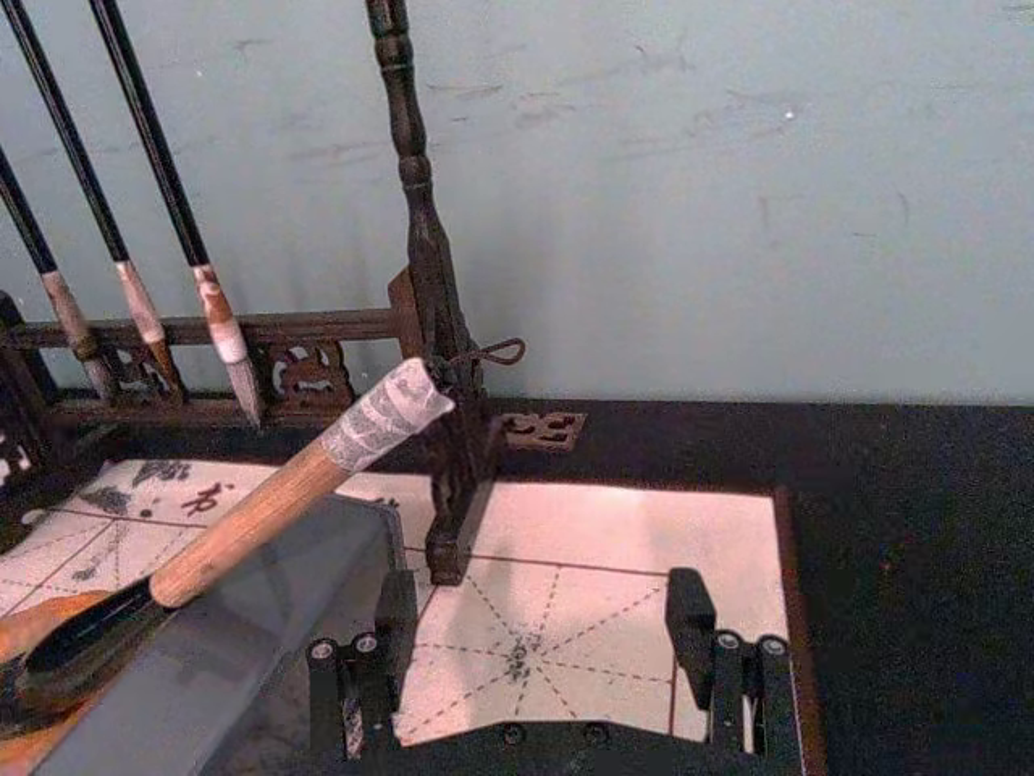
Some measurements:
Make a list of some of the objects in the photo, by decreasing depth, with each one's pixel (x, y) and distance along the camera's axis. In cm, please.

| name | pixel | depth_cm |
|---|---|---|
| dark wooden brush stand | [55, 440] | 34.9 |
| black calligraphy brush | [83, 343] | 29.8 |
| black calligraphy brush | [228, 341] | 27.8 |
| wooden handle brush | [41, 687] | 18.9 |
| gray plastic tray | [222, 686] | 17.1 |

